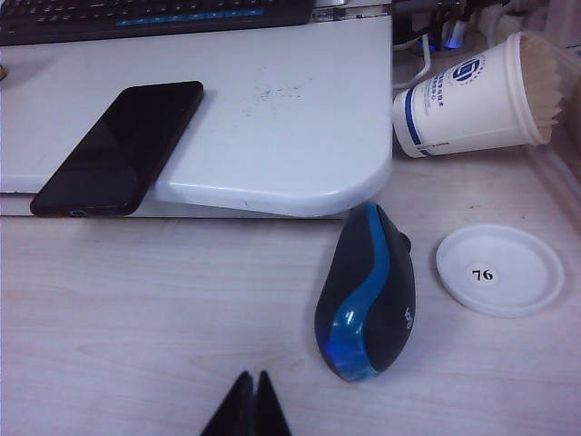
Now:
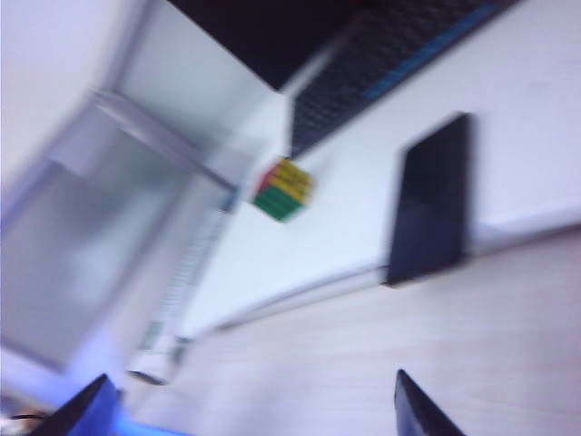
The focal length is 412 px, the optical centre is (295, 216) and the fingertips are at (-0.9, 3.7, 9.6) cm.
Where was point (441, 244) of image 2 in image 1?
[118, 189]
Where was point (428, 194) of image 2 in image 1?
[127, 138]
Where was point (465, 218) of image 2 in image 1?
[159, 175]
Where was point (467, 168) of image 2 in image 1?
[181, 134]
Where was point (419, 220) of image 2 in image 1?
[104, 158]
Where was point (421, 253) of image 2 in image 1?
[92, 191]
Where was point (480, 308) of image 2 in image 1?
[133, 267]
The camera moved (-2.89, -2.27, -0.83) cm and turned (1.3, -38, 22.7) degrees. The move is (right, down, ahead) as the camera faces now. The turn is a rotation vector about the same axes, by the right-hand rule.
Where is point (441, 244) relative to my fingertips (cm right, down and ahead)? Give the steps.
Match in image 1: (118, 189)
Lens distortion: small
Corrected for the turn = (118, 189) rotated by (-1.3, 38, -22.7) degrees = (401, 213)
Shift in x = 401 − 441 = -40 px
Pixels from centre = 401 − 295 = 106 px
Depth = (focal length × move right − pixels from centre × move ahead) / shift = (412 × (-2.89) − 106 × (-0.83)) / (-40) = (-1190.68 − (-87.98)) / (-40) = -1102.7 / (-40) = 27.6 cm
Right of the camera = (x − centre x) × depth / focal length = (441 − 295) × 27.6 / 412 = 9.8 cm
Down from the camera = (y − centre y) × depth / focal length = (244 − 216) × 27.6 / 412 = 1.9 cm
Offset = (right, down, depth) − fingertips = (9.8, 1.9, 27.6) − (-0.9, 3.7, 9.6) = (10.7, -1.8, 18.0) cm
Would closing now pinch that exact spot? no
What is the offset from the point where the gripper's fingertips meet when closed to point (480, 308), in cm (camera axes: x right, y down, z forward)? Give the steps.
Match in image 1: (133, 267)
Lens distortion: small
Corrected for the turn = (133, 267) rotated by (-1.3, 38, -22.7) degrees = (445, 279)
Shift in x = 445 − 480 = -35 px
Pixels from centre = 445 − 295 = 150 px
Depth = (focal length × move right − pixels from centre × move ahead) / shift = (412 × (-2.89) − 150 × (-0.83)) / (-35) = (-1190.68 − (-124.5)) / (-35) = -1066.18 / (-35) = 30.5 cm
Right of the camera = (x − centre x) × depth / focal length = (480 − 295) × 30.5 / 412 = 13.7 cm
Down from the camera = (y − centre y) × depth / focal length = (308 − 216) × 30.5 / 412 = 6.8 cm
Offset = (right, down, depth) − fingertips = (13.7, 6.8, 30.5) − (-0.9, 3.7, 9.6) = (14.6, 3.1, 20.9) cm
Would closing now pinch that exact spot? no
